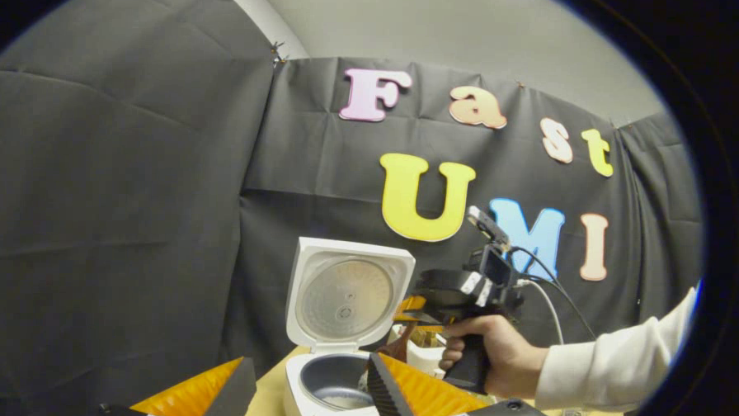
Which of the two, the point at (200, 107) or the point at (224, 344), is further from the camera? -> the point at (224, 344)
what is distance between the point at (224, 344) and the point at (444, 206) -> 1.090 m
Can you tell how far the point at (370, 293) is from the camera? -> 0.520 m
Quick one: depth of the point at (444, 206)? -> 0.959 m
Need depth of the point at (435, 148) from the camera. -> 1.007 m
Tell me how far it is between the point at (200, 107) and the point at (279, 319). -> 0.944 m
What's the range from the camera to the point at (313, 217)? -> 0.951 m
